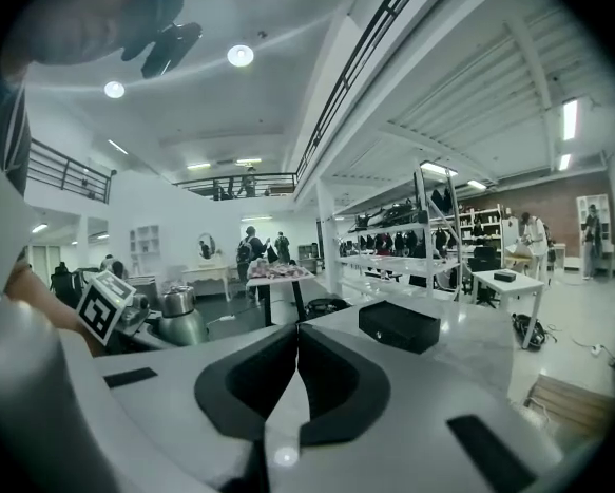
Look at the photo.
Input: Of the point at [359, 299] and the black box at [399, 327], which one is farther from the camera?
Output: The point at [359, 299].
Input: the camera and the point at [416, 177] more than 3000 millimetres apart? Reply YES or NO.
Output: NO
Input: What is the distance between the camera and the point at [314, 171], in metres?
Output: The camera is 3.257 metres from the point at [314, 171].
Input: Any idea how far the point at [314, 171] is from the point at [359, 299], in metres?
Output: Roughly 2.859 metres in a straight line.
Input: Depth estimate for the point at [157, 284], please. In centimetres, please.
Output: The point at [157, 284] sits about 262.4 centimetres away.
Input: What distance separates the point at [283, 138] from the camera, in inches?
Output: I'd estimate 237.7 inches.
